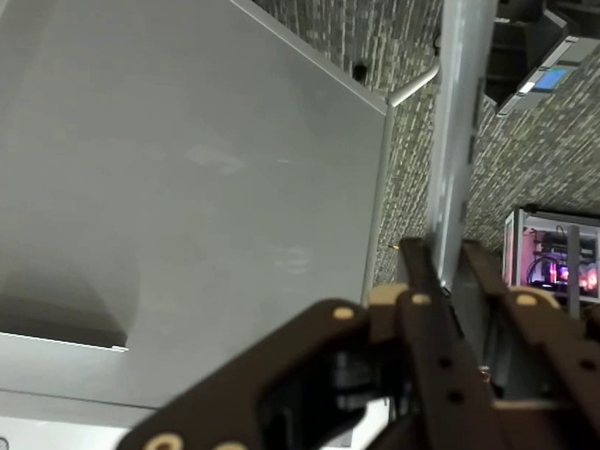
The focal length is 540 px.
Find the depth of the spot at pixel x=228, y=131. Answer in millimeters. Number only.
1423
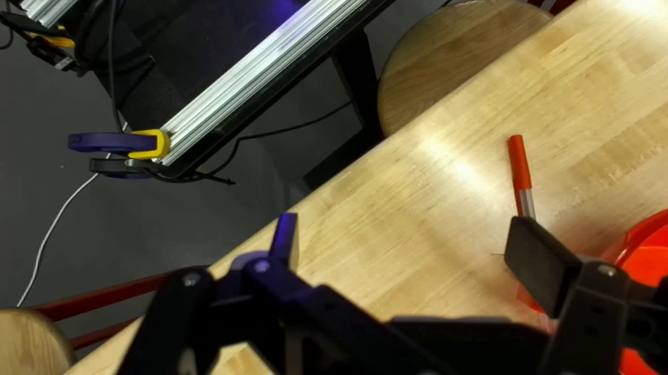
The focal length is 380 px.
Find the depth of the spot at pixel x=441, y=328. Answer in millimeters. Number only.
92
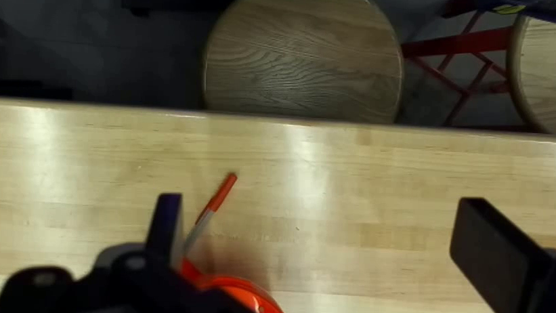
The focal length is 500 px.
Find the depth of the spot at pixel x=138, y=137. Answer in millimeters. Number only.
491
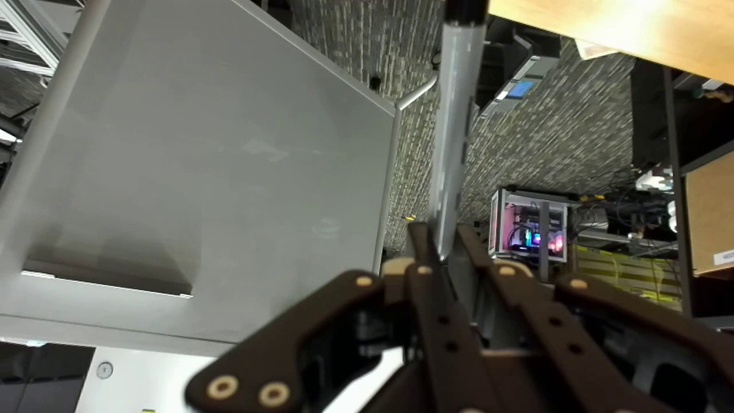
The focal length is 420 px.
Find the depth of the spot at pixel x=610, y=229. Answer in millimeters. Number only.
3184
